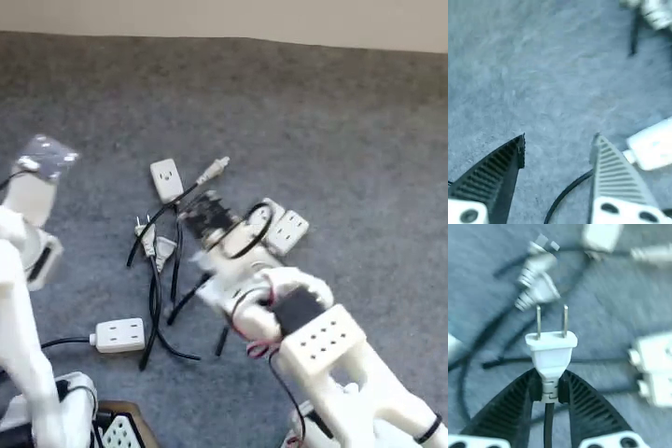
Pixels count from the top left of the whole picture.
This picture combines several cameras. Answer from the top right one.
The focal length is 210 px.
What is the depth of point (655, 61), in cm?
17.3
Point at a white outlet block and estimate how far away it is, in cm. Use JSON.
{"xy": [659, 142], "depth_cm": 17.2}
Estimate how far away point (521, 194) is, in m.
0.236
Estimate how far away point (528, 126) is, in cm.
21.4
